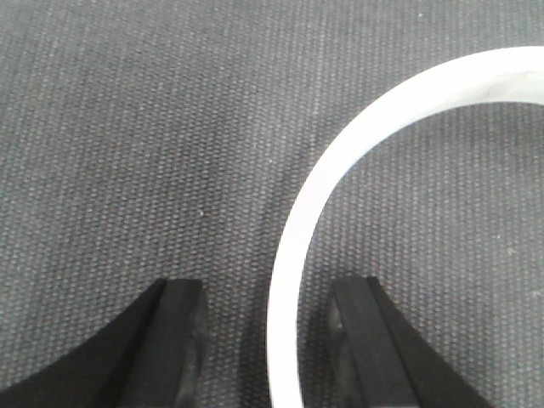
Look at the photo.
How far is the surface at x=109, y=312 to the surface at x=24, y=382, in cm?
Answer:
5.8 cm
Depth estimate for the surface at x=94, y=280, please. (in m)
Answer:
0.127 m
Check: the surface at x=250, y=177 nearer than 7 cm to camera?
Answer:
no
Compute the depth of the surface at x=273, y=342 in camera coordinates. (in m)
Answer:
0.104 m
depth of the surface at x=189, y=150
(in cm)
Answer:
13.6 cm
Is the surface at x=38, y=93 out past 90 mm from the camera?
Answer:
yes
